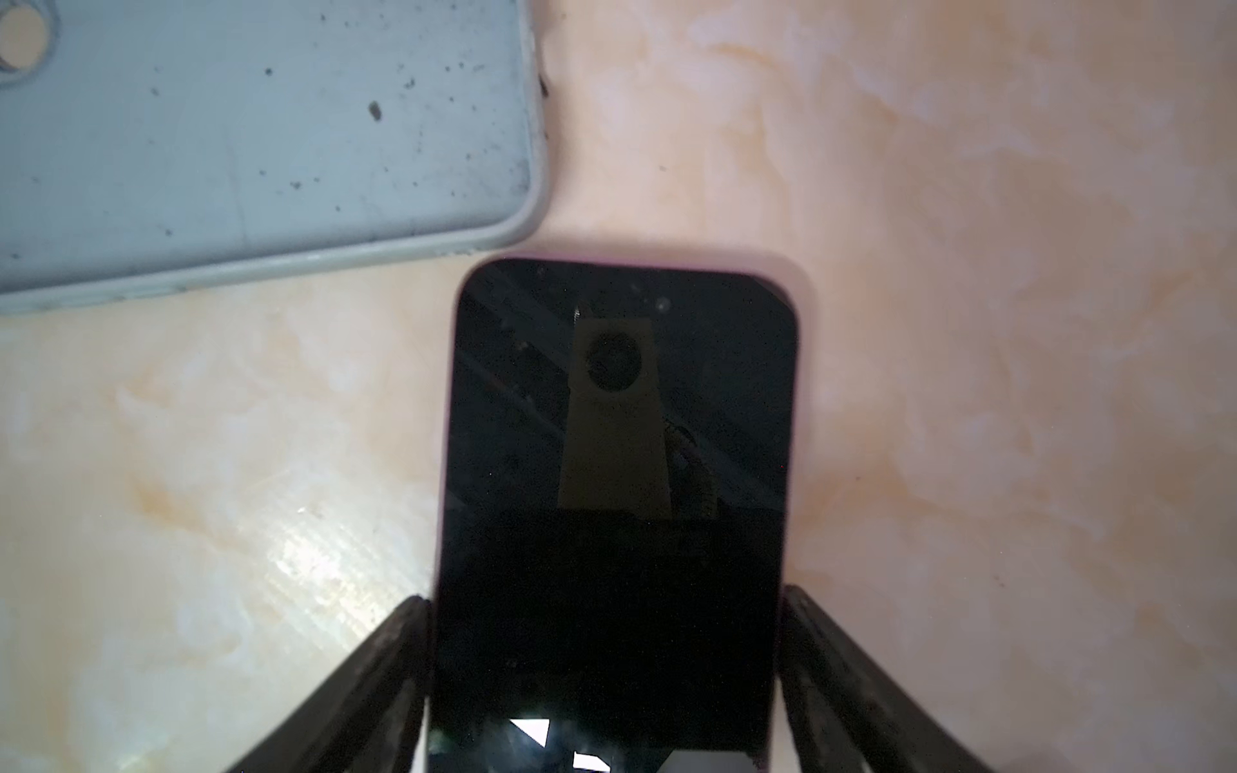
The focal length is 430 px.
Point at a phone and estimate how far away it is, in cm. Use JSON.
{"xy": [607, 594], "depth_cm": 8.9}
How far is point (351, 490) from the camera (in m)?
0.098
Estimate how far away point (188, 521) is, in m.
0.098
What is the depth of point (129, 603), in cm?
9.8
